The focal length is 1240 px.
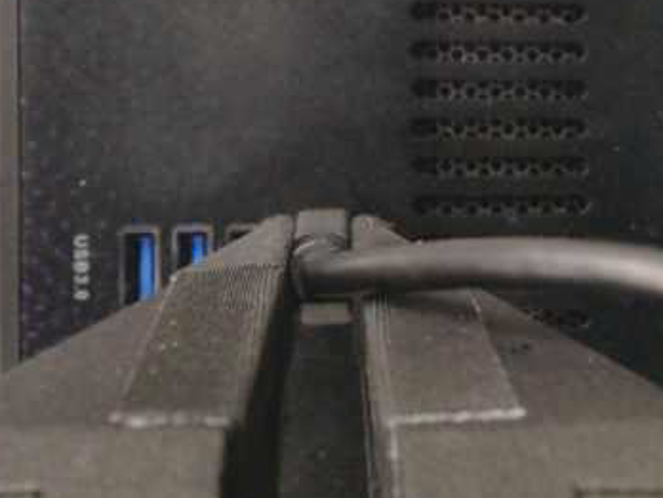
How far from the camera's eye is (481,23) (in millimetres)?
193

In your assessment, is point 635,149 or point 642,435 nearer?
point 642,435

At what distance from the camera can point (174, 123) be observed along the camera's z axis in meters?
0.185

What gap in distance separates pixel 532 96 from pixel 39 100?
0.249 feet

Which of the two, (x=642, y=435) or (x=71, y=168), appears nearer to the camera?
(x=642, y=435)

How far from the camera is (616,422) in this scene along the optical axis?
0.092 metres

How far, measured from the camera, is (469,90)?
0.195 meters

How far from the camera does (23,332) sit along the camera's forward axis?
183 millimetres

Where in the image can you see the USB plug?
(321,231)

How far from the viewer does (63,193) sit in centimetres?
18.3

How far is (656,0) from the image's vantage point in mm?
195

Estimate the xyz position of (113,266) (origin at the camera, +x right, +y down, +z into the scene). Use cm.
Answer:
(-3.3, 0.3, 18.5)

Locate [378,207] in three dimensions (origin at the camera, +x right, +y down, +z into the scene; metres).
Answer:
(0.007, -0.006, 0.191)

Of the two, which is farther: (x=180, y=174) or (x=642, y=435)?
(x=180, y=174)

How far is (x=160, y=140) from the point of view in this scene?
185 millimetres

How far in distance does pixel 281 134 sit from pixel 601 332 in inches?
2.37

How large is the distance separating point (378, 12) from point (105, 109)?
1.73 inches

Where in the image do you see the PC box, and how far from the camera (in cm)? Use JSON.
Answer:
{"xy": [309, 10], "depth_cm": 18.7}
